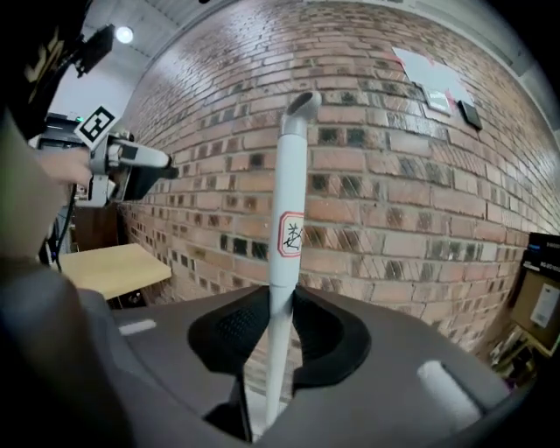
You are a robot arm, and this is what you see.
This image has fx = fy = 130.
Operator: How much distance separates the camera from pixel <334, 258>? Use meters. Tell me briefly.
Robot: About 0.279 m.
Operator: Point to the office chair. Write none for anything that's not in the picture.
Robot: none
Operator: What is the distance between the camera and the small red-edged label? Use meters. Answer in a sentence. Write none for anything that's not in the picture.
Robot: Its depth is about 0.093 m.
